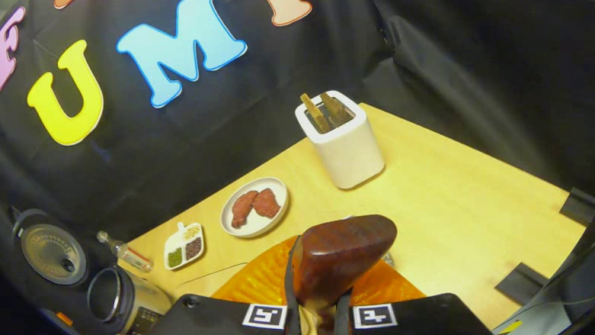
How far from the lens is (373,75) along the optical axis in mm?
892

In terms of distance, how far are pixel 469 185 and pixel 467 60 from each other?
1.667ft

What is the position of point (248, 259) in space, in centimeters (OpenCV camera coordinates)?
(-11.1, 23.5, 50.7)

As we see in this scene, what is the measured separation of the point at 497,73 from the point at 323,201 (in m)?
0.677

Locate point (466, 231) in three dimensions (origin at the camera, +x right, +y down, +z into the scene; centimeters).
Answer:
(28.1, 13.7, 33.0)

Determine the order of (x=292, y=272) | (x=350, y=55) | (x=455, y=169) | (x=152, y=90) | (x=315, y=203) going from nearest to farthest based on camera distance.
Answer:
(x=292, y=272)
(x=455, y=169)
(x=315, y=203)
(x=152, y=90)
(x=350, y=55)

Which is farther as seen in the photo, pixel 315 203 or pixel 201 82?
pixel 201 82

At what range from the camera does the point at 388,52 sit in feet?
2.721

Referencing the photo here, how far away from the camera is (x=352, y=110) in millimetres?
466

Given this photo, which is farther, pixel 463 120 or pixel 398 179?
pixel 463 120

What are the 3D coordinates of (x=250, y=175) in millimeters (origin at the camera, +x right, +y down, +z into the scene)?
(-153, 33, 781)

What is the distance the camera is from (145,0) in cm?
47.1

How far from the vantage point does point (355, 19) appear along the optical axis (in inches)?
29.57

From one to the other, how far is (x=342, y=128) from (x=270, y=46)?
49.4 centimetres

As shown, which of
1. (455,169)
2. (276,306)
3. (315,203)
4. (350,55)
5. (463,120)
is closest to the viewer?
(276,306)

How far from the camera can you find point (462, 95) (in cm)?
67.1

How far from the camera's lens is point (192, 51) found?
24.52 inches

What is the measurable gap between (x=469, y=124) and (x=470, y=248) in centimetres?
59.8

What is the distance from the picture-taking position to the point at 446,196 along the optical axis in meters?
0.408

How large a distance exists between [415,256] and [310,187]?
0.330 metres

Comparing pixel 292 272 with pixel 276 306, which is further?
pixel 292 272

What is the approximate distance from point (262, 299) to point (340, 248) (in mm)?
44

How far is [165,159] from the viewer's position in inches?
29.08
